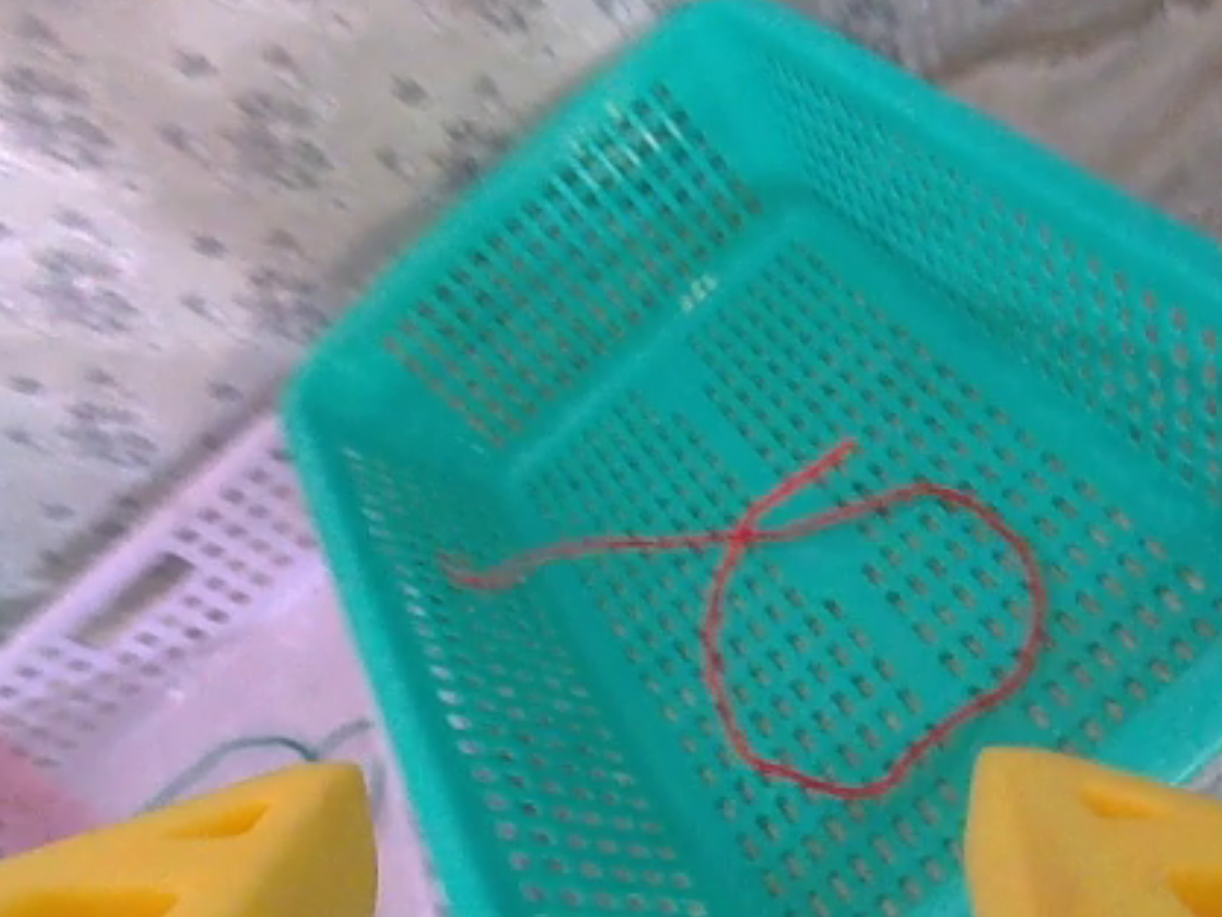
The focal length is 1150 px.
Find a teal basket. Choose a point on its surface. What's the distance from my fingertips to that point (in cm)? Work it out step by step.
Where the fingertips would meet: at (670, 812), depth ≈ 9.3 cm
Teal basket: at (760, 253), depth ≈ 52.3 cm
Forward = object depth − fingertip depth = 52.3 − 9.3 = 43.0 cm
Right of the fingertips ≈ 4.6 cm
Down from the fingertips ≈ -9.3 cm
Total distance = √(forward² + right² + down²) = √(43.0² + 4.6² + (-9.3)²) = 44.2 cm
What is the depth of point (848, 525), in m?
0.422
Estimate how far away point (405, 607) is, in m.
0.391
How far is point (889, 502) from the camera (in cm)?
41.7
